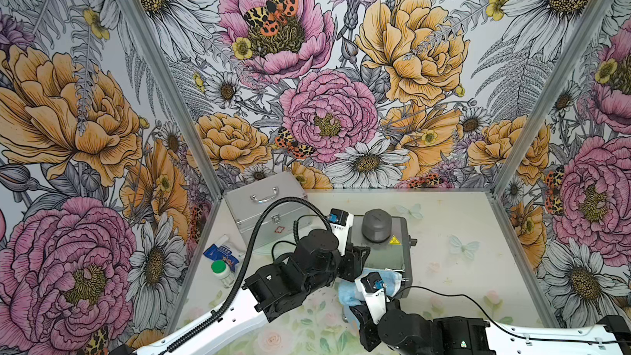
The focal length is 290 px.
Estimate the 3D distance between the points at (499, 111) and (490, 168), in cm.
25.7
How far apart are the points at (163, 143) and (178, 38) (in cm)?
30.1
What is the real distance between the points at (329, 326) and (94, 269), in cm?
60.0
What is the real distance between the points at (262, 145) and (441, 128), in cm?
66.2
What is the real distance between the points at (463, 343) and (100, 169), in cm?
83.8
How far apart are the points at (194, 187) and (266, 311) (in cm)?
81.2
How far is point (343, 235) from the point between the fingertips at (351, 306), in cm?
17.1
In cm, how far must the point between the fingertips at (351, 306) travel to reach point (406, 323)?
22.1
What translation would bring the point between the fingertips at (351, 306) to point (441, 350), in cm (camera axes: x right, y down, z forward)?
14.3, 1.9, -17.6
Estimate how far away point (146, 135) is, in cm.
83.7
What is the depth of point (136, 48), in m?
0.79
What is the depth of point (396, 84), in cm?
92.8
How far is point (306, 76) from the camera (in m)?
0.91
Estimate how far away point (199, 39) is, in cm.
83.1
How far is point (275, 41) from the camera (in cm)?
83.7
